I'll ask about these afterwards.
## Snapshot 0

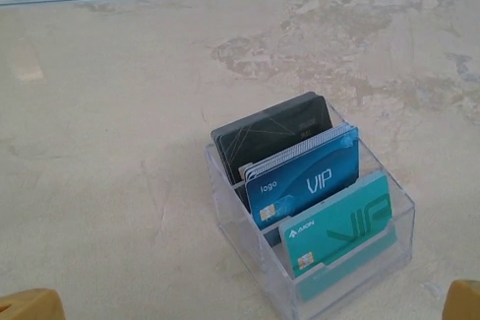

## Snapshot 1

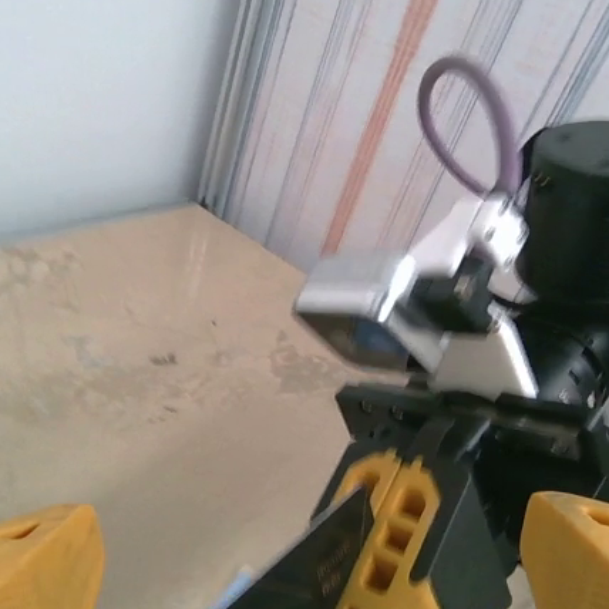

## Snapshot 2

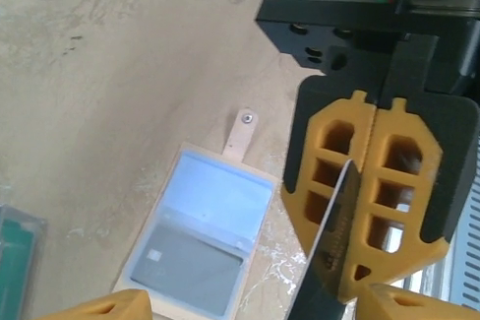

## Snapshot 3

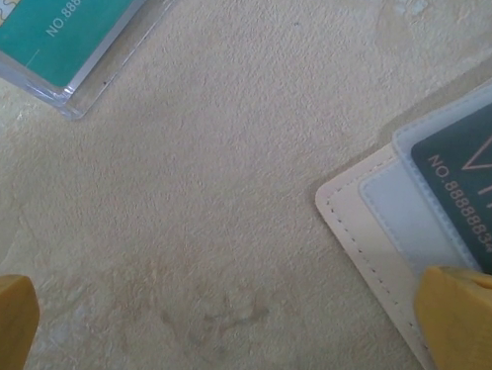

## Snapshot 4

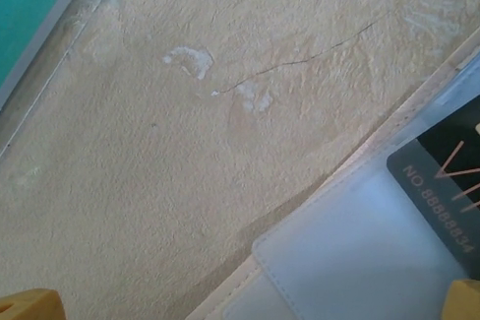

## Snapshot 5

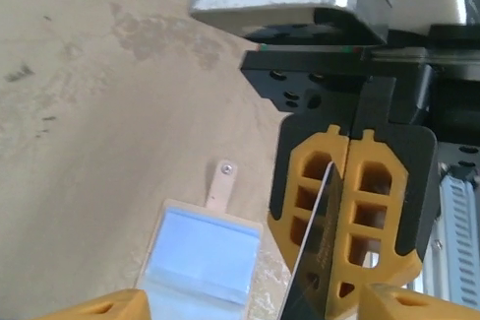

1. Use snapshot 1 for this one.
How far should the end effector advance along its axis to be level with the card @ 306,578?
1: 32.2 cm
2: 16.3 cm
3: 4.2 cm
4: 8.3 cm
3
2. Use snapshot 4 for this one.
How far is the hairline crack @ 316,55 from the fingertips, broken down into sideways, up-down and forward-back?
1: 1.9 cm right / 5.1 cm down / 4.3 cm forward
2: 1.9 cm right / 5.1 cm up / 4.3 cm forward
2
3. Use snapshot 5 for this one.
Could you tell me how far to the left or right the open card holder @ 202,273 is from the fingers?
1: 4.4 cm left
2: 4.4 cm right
1
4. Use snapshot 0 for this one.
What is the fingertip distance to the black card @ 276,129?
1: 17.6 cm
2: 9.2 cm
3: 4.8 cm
1
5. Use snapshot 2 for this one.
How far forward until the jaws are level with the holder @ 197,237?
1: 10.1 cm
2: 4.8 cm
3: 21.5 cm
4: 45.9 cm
3
